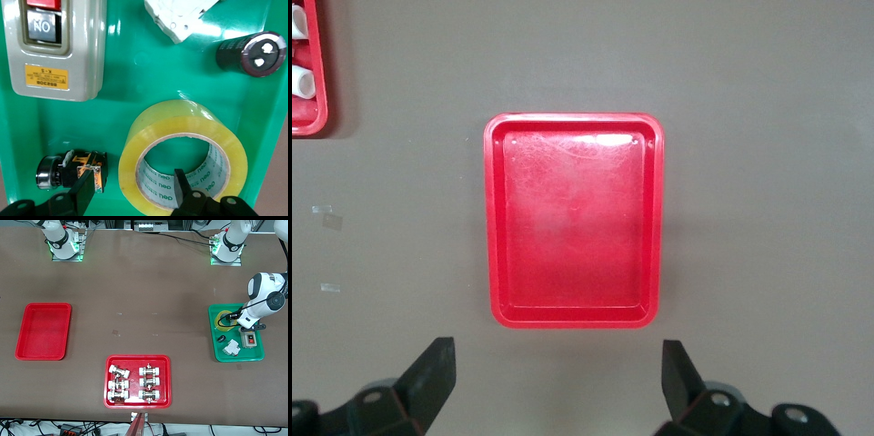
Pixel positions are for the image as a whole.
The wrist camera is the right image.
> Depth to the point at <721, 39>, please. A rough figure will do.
About 20 in.
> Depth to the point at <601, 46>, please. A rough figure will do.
About 20 in.
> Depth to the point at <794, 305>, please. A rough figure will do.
About 23 in.
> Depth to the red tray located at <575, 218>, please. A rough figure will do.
About 22 in.
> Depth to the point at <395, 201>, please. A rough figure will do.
About 22 in.
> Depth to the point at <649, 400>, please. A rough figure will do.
About 24 in.
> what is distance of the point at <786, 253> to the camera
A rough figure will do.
Maybe 22 in.
